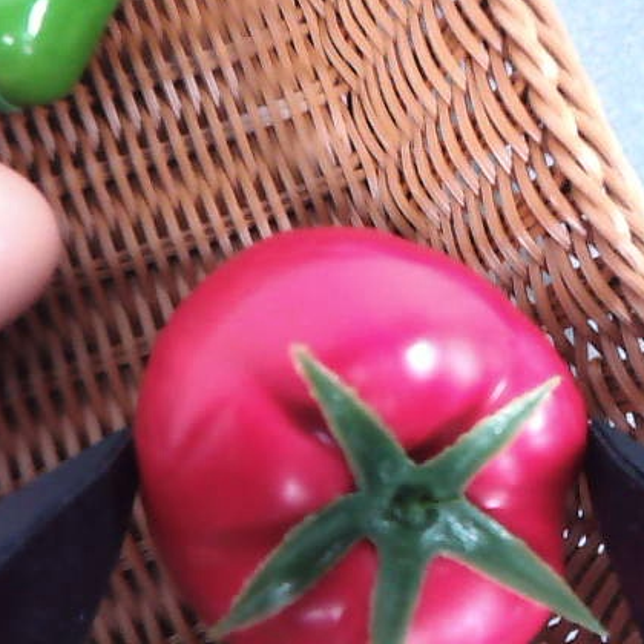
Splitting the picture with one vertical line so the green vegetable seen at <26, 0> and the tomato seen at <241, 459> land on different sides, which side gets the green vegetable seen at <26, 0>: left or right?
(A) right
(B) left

(B) left

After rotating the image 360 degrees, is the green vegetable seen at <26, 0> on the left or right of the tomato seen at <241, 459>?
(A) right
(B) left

(B) left

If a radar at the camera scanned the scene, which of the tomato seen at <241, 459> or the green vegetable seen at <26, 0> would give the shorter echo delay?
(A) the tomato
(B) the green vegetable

(A) the tomato

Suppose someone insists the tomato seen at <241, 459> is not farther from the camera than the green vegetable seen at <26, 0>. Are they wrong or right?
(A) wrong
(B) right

(B) right

